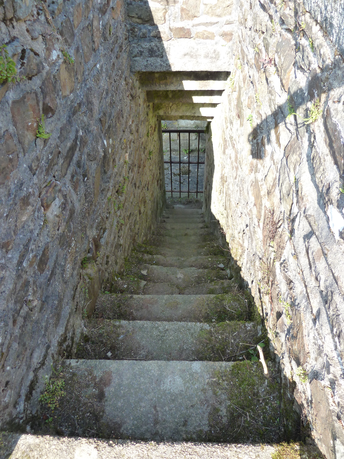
Along the camera's viewing axis, the flat paving stone at [168, 400] is 1.41 metres out.
Between point [250, 384] and the brown stone block at [26, 118], the lens is nearest to the brown stone block at [26, 118].
Of point [233, 327] and point [341, 27], the one farther from the camera is point [233, 327].
Point [341, 280] appears at a camera distance of 0.99 metres.
